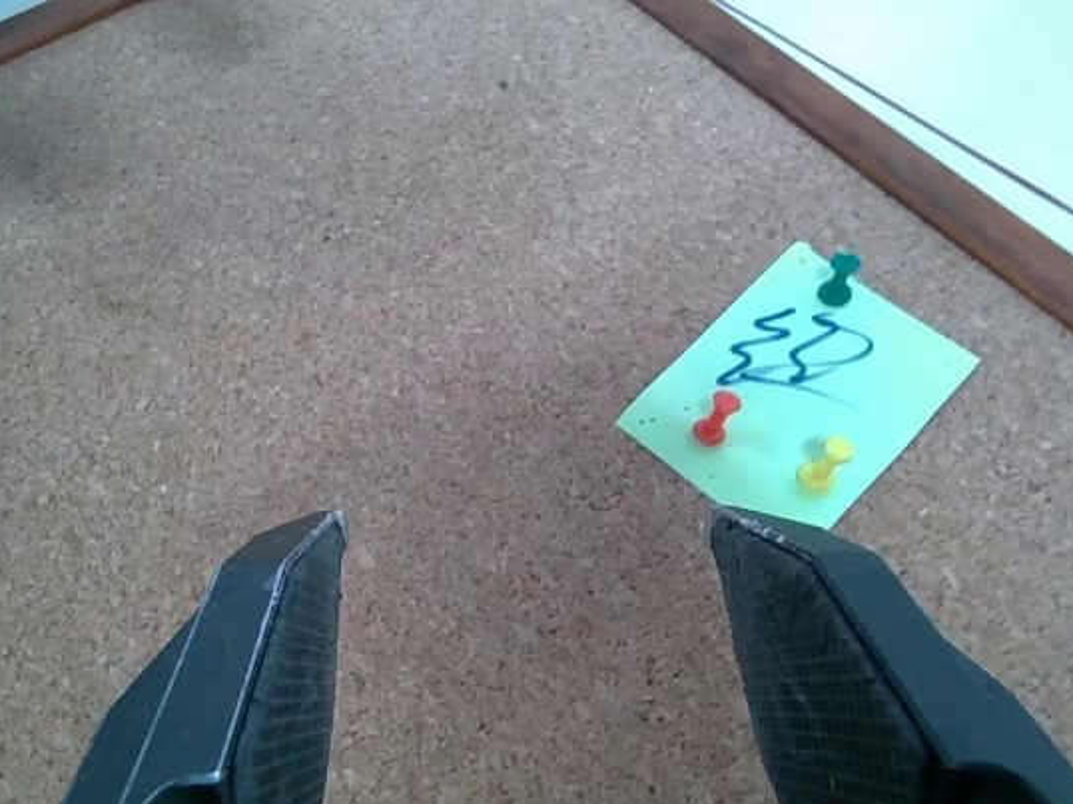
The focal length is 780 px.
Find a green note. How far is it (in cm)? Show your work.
Pixel: (860, 370)
Edges: (719, 320), (882, 470)
Size in the image = √((882 - 719)² + (470 - 320)²) = 222 px
Real size ≈ 5.3 cm
Distance from the camera = focal length × real size / size in the image = 780 × 5.3 / 222 = 18.6 cm
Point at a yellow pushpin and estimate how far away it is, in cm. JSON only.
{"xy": [816, 477], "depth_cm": 17.5}
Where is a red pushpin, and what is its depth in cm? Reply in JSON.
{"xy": [709, 429], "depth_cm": 18.0}
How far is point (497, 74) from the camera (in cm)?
24.7
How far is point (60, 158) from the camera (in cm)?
24.2
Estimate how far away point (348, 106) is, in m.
0.245
